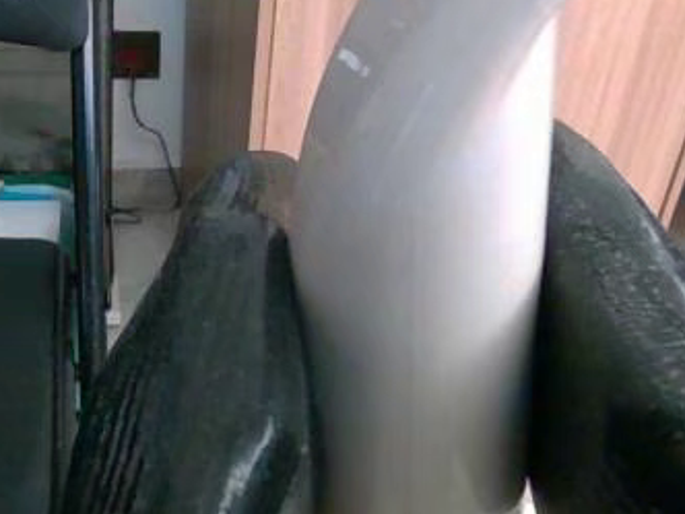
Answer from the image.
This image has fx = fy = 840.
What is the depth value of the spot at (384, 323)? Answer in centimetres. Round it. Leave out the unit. 7
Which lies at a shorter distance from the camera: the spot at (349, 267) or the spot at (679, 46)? spot at (349, 267)
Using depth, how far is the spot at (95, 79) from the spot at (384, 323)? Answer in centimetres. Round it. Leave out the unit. 56
